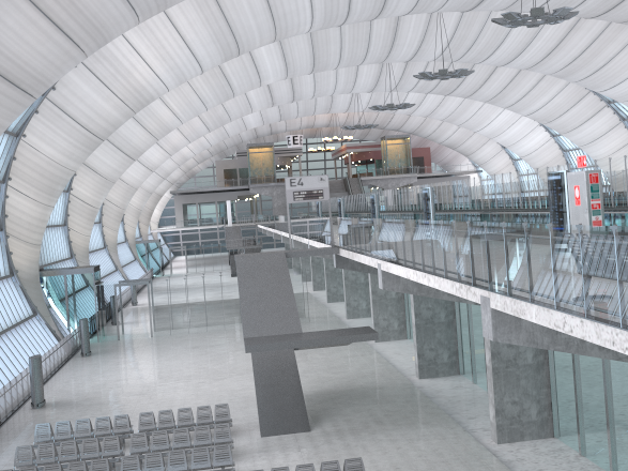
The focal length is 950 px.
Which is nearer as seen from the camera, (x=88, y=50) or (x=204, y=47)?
(x=88, y=50)

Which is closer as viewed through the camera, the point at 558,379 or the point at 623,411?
the point at 623,411

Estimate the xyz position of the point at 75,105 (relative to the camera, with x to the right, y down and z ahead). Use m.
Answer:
(-11.07, -6.09, 45.24)

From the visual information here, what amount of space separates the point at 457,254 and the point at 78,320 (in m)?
39.8

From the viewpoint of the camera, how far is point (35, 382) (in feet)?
115

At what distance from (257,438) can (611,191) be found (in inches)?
476

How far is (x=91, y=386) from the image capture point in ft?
127

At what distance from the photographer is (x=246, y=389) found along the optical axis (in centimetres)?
3523

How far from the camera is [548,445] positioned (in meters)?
24.2

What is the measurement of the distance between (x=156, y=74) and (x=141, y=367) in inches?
563

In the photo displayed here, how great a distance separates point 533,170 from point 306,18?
21305 mm

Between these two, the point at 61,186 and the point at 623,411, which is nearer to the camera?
the point at 623,411

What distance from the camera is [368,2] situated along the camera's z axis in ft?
158

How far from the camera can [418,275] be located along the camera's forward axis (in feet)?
64.4

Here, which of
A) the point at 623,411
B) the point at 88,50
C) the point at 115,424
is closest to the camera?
the point at 623,411

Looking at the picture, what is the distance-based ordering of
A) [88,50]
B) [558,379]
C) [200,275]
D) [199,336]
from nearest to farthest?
[558,379], [88,50], [199,336], [200,275]

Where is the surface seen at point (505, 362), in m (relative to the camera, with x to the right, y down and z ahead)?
(5.03, 3.33, 24.73)

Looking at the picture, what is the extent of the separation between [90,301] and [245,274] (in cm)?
2382

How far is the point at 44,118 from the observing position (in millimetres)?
44675

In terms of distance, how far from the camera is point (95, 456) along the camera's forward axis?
25249 mm

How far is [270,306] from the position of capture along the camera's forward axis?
29.0 m

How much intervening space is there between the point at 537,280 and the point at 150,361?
34.1 metres

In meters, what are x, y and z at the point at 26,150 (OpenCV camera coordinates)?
(-13.26, -3.97, 45.21)
